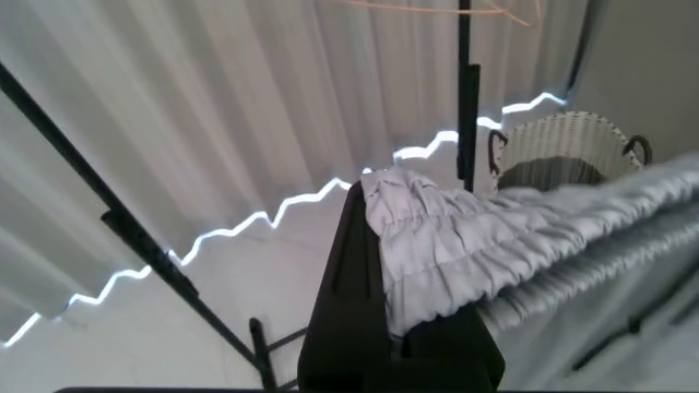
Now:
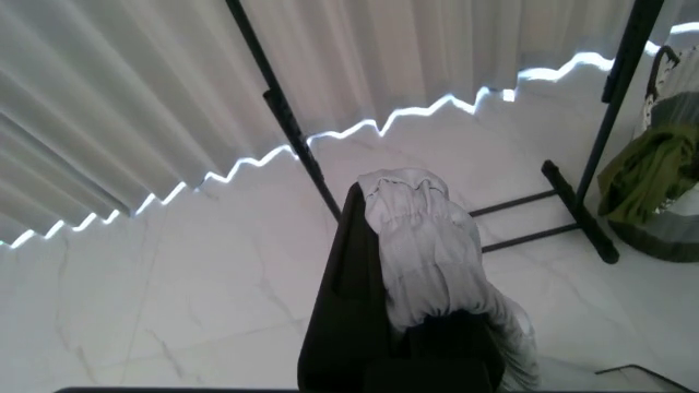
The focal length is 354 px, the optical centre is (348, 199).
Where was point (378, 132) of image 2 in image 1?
[270, 224]
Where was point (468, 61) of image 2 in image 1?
[345, 148]
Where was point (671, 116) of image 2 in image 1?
[516, 181]
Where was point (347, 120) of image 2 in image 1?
[236, 216]
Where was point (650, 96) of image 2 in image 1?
[493, 171]
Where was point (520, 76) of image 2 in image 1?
[395, 156]
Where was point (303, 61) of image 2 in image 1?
[178, 162]
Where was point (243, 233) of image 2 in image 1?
[118, 366]
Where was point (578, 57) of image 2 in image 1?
[440, 135]
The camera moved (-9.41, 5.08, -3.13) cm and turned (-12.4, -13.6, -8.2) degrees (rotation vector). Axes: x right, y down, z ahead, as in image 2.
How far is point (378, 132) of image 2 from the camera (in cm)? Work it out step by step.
In image 1: (270, 224)
Lens distortion: small
Without the rotation = (270, 224) rotated by (12.4, 13.6, 8.2) degrees = (358, 142)
Parallax in x = 358 - 378 = -20 px
Pixels from centre = 358 - 348 = 10 px
Depth = (focal length · move right - pixels from centre · move ahead) / parallax = (354 · (-9.41) - 10 · (-3.13)) / (-20) = (-3331.14 - (-31.3)) / (-20) = -3299.84 / (-20) = 165.0 cm
